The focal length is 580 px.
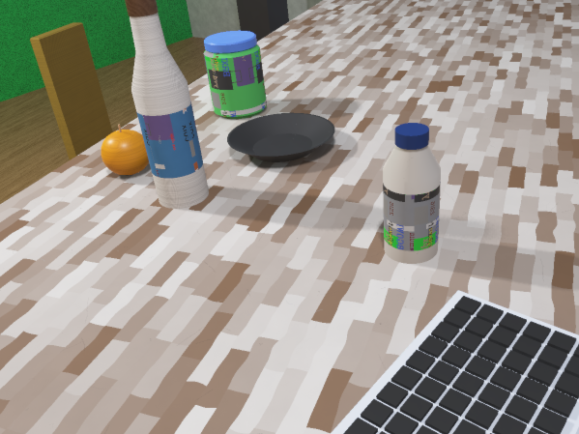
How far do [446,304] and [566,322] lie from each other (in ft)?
0.320

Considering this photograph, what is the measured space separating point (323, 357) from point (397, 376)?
0.070 meters

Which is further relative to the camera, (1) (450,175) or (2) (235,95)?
(2) (235,95)

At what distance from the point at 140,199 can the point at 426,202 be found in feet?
1.196

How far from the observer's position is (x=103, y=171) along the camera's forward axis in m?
0.800

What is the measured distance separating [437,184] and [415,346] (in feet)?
0.509

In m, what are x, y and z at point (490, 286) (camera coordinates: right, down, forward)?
(0.179, 0.062, 0.509)

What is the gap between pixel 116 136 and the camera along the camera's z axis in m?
0.752

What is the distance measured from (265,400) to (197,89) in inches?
29.62

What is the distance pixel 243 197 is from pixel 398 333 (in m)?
0.294

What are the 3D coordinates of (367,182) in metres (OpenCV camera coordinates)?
(0.095, -0.042, 0.700)

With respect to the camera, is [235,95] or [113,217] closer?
[113,217]

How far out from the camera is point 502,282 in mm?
512

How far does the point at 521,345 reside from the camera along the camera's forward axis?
42.2 centimetres

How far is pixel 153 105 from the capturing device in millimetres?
626

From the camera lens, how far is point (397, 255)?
55.2 cm

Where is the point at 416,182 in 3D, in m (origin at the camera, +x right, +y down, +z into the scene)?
(0.111, -0.030, 0.505)

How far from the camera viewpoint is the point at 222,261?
1.926 ft

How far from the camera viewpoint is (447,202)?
64.1cm

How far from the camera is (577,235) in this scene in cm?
56.2
